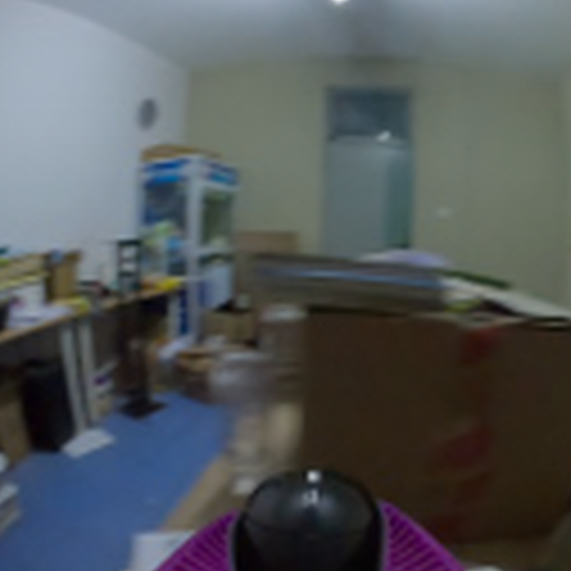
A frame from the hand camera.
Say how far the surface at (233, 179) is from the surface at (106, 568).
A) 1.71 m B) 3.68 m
B
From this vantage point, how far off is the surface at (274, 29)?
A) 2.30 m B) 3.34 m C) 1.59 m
B
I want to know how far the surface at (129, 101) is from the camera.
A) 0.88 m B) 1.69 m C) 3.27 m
C
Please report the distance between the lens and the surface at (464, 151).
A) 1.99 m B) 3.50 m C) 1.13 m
B
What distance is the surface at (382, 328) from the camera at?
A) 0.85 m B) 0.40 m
B
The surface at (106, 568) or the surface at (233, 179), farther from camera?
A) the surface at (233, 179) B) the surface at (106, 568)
A
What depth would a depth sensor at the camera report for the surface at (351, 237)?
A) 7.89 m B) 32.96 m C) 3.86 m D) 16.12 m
C
